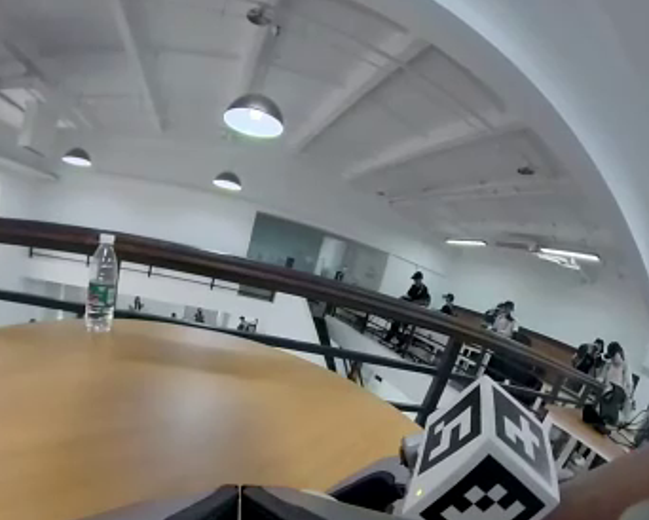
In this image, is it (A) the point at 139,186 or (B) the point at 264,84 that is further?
(A) the point at 139,186

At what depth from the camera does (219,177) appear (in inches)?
213.92

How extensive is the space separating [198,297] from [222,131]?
11.386 feet

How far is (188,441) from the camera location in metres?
0.28

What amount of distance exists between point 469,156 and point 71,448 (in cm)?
572.5

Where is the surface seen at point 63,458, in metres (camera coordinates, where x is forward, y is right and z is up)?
(0.161, -0.258, -0.190)

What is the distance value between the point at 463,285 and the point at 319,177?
4.63 m

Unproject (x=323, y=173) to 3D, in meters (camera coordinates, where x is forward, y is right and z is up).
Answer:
(6.786, 0.017, 1.950)

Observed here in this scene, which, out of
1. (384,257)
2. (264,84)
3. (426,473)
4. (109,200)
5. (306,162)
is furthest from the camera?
(384,257)

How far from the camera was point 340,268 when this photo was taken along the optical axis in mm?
7101

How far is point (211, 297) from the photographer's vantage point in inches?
199.79

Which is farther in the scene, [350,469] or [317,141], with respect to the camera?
[317,141]

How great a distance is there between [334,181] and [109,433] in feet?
22.92

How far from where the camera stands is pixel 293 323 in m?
5.04

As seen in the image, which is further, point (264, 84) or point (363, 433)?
point (264, 84)

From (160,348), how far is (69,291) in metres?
6.03

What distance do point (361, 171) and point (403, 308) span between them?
585.5 cm

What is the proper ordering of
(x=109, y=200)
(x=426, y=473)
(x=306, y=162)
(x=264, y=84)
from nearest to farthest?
(x=426, y=473) → (x=264, y=84) → (x=109, y=200) → (x=306, y=162)

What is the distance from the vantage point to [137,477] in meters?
0.19

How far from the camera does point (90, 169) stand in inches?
190.41

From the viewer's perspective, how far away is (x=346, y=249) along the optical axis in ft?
23.37

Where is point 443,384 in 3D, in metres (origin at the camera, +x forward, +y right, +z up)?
(1.201, 0.547, -0.511)

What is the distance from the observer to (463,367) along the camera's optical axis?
178.18 inches
